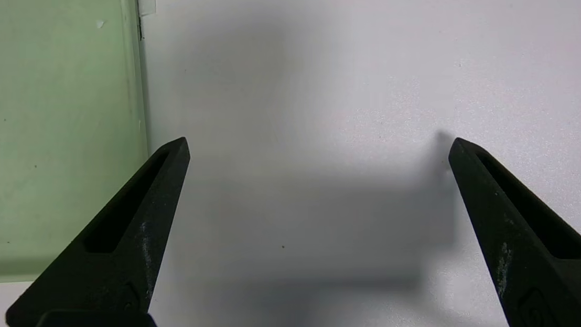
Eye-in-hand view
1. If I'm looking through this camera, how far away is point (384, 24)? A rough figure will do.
about 0.14 m
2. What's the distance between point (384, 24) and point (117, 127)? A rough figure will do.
about 0.12 m
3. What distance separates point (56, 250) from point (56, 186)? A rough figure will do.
about 0.03 m
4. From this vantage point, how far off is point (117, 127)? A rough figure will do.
about 0.15 m
